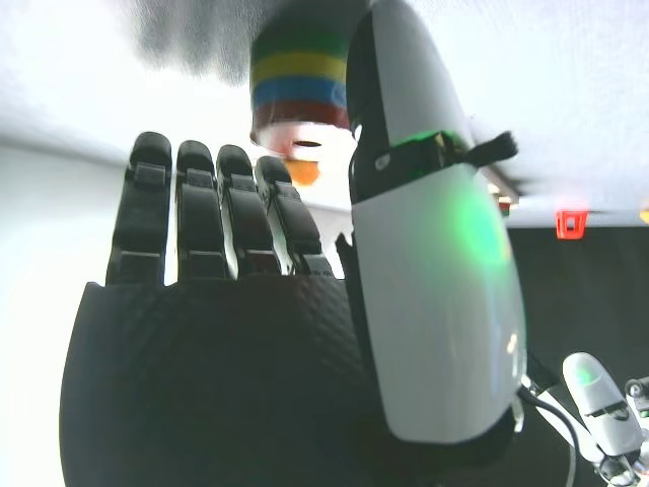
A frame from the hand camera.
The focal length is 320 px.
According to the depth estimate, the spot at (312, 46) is 4.2 inches from the camera.
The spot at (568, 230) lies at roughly 17.5 inches from the camera.
